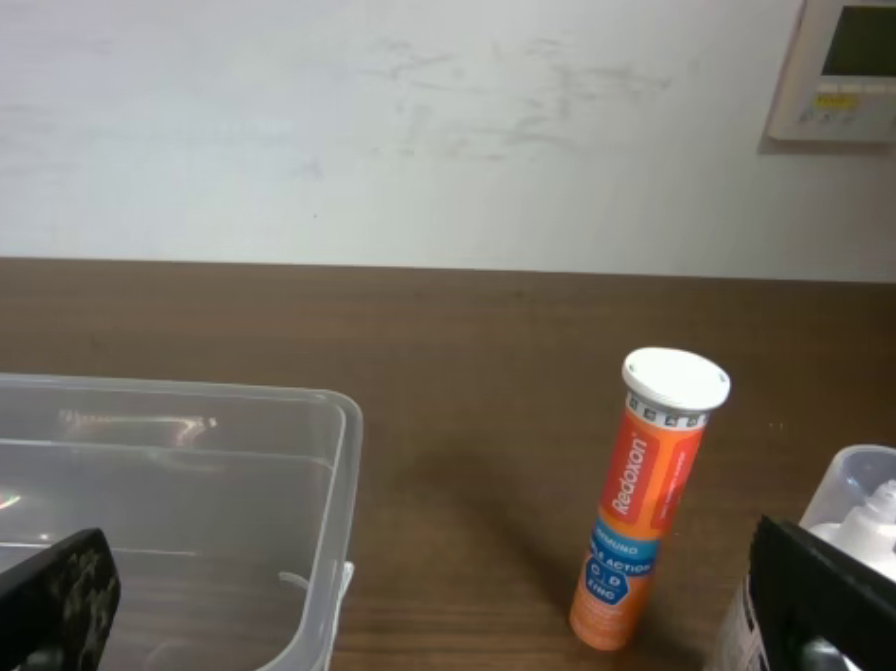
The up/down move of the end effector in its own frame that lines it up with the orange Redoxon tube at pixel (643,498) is 0.072 m down.
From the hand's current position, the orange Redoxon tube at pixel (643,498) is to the right.
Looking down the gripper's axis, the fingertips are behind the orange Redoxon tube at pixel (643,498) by 0.104 m.
